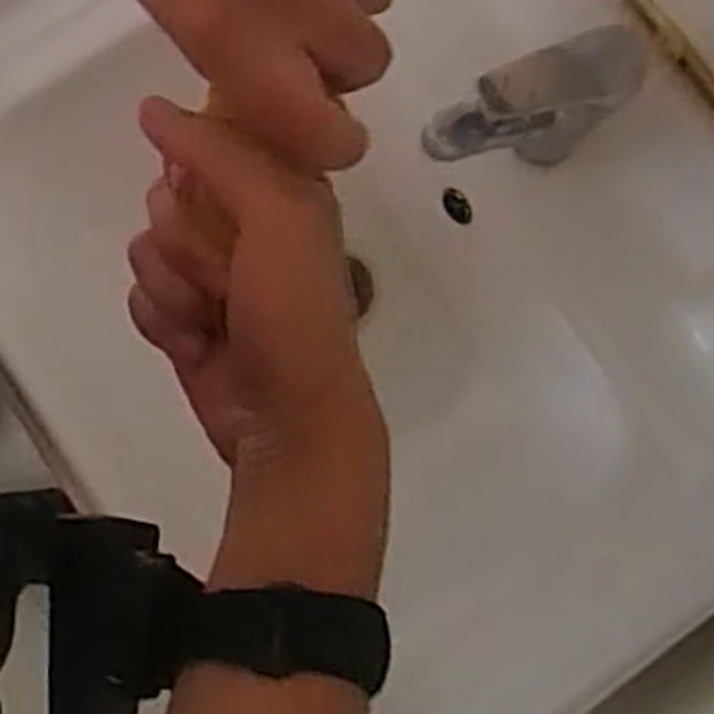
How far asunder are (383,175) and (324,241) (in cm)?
45.8

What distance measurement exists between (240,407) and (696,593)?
0.430 m

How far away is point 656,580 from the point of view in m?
0.709

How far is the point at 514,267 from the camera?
789mm

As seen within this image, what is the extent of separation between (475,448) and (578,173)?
0.201m

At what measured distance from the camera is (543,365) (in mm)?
780

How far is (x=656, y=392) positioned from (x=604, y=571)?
0.409 ft

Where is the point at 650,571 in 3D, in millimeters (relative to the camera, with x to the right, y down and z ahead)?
(178, 131, 712)

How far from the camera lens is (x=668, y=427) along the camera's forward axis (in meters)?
0.749

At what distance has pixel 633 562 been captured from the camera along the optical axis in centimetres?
71.8

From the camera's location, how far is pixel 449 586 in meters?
0.728

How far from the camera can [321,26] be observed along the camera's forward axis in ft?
1.125

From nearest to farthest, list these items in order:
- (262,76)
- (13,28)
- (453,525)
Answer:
(262,76), (13,28), (453,525)

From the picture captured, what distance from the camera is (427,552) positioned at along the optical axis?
0.742 m

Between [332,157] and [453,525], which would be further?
[453,525]

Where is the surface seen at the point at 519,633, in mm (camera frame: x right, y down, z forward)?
(98, 170, 704)

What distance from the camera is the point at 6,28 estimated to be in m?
0.681

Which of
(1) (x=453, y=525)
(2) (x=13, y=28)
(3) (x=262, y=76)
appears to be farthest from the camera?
(1) (x=453, y=525)

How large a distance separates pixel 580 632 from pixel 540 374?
17.6cm

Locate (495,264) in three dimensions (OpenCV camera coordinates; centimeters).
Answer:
(9.8, -6.8, 79.2)

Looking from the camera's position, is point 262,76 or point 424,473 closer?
point 262,76

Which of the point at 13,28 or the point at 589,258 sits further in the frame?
the point at 589,258

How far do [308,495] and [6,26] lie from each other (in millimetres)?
475
